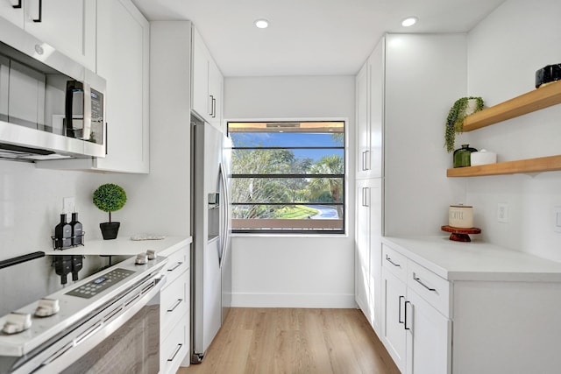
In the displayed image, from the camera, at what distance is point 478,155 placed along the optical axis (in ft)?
6.68

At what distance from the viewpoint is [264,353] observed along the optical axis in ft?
7.80

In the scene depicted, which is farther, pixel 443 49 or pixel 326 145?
pixel 326 145

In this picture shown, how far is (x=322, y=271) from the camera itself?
328 centimetres

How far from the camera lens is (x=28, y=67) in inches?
44.5

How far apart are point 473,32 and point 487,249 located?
64.2 inches

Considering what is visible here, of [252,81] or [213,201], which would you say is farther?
[252,81]

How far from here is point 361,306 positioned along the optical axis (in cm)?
302

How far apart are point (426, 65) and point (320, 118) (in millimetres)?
1224

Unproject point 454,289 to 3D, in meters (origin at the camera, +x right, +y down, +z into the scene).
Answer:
(0.82, 0.48, 1.41)

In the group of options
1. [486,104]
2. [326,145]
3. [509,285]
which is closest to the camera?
[509,285]

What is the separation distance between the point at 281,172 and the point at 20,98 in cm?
261

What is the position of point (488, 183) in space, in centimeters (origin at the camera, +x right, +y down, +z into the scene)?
(147, -2, 212)

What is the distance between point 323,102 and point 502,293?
8.12ft

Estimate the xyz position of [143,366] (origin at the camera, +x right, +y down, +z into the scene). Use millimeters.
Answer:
(-629, 824, 1369)

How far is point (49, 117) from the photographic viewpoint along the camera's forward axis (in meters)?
1.21

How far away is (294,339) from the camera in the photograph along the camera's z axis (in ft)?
8.48

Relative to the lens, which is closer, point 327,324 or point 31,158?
point 31,158

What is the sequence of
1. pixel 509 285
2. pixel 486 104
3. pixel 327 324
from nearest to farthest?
1. pixel 509 285
2. pixel 486 104
3. pixel 327 324

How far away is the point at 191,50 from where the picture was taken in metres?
2.25

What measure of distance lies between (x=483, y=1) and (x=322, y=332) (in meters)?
2.82

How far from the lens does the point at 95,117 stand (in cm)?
150

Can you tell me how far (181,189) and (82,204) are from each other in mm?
632
